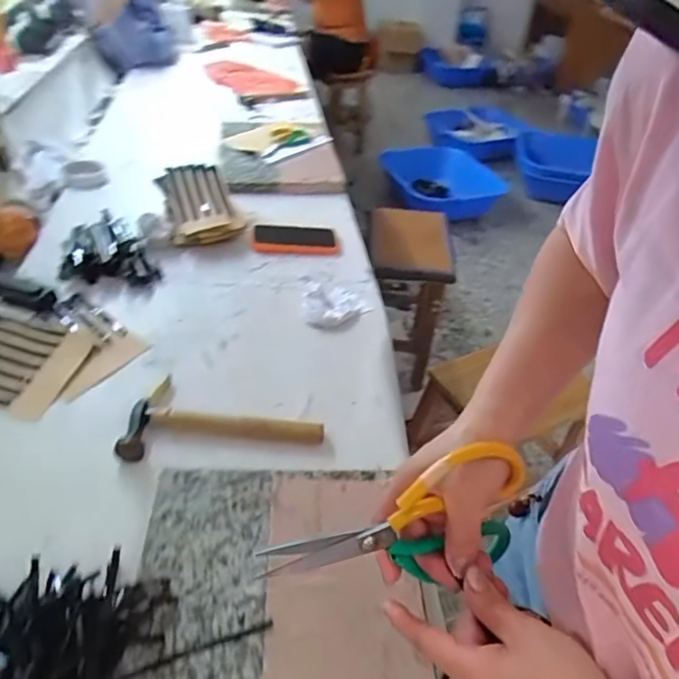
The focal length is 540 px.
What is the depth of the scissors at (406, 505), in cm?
37.9
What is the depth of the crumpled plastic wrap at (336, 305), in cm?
90.5
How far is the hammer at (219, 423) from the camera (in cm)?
70.6
